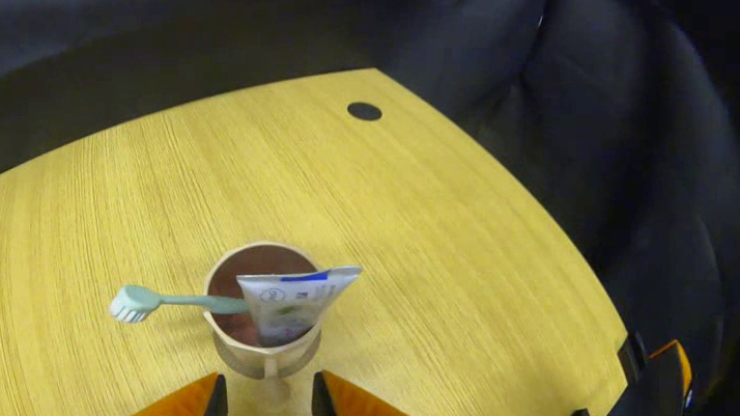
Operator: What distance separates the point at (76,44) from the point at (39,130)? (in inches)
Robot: about 4.5 inches
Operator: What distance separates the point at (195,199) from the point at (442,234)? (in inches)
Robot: about 8.0 inches
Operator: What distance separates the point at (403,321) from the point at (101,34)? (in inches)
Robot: about 14.7 inches
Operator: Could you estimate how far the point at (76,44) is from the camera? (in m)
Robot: about 0.177 metres
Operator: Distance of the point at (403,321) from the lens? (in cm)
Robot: about 20.8 centimetres
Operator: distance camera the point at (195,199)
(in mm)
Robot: about 231 millimetres
